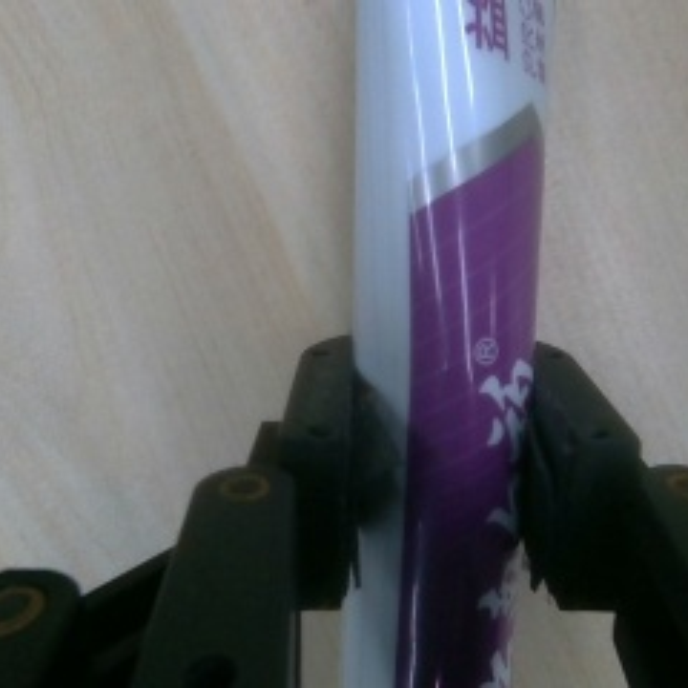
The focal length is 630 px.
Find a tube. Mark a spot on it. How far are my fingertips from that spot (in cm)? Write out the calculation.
Where the fingertips would meet: pixel (420, 380), depth ≈ 11.2 cm
Tube: pixel (451, 58), depth ≈ 7.2 cm
Forward = object depth - fingertip depth = 7.2 - 11.2 = -4.0 cm
Right of the fingertips ≈ 0.0 cm
Down from the fingertips ≈ -3.9 cm
Distance = √(forward² + right² + down²) = √((-4.0)² + 0.0² + (-3.9)²) = 5.6 cm
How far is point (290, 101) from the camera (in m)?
0.110
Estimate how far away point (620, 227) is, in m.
0.112
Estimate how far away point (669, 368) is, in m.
0.115
